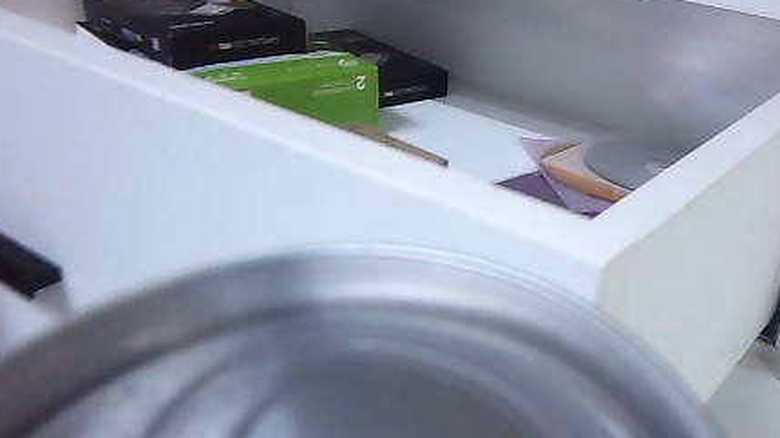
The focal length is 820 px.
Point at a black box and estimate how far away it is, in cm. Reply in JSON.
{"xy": [192, 19], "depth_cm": 53.2}
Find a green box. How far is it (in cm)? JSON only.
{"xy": [303, 80], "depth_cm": 52.8}
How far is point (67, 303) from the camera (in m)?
0.348
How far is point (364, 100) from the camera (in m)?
0.569
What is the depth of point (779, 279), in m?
0.439
